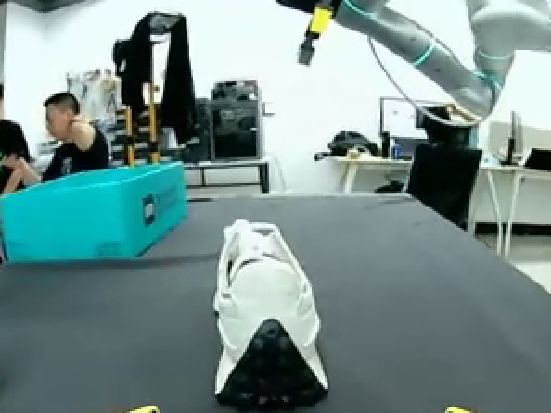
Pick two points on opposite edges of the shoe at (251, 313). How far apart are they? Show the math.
True span ≈ 7.9 cm
Edge pixels: (216, 315), (318, 311)
Span in pixels = √((318 - 216)² + (315 - 311)²) = 102 px
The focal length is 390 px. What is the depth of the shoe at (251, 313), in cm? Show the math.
Depth = focal length × true span / span in pixels = 390 × 7.9 / 102 = 30.2 cm
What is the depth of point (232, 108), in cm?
277.0
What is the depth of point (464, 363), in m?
0.35
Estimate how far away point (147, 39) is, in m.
2.15
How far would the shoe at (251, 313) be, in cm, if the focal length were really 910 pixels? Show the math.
Depth = focal length × true span / span in pixels = 910 × 7.9 / 102 = 70.5 cm
